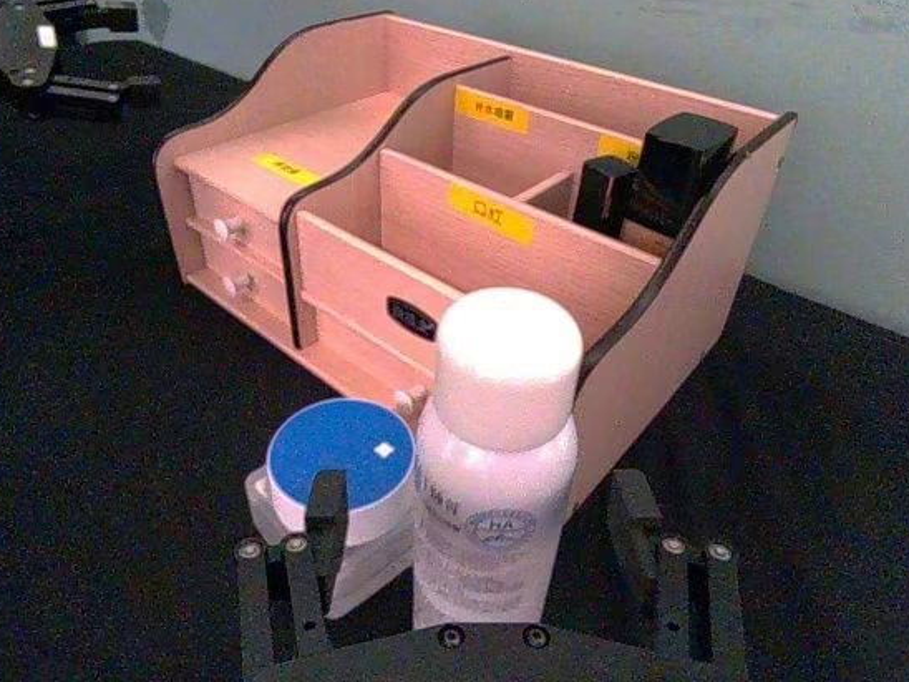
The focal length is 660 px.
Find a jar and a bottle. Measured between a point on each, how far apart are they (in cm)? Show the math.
Jar: pixel (342, 433), depth ≈ 24.5 cm
Bottle: pixel (493, 458), depth ≈ 15.7 cm
Offset across the image ≈ 5.3 cm
Depth offset = 24.5 - 15.7 = 8.8 cm
Total distance = sqrt(offset across the image^2 + depth offset^2) = sqrt(5.3^2 + 8.8^2) = 10.3 cm
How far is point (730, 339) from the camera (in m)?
0.388
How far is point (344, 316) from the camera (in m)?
0.320
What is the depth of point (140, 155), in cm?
57.1
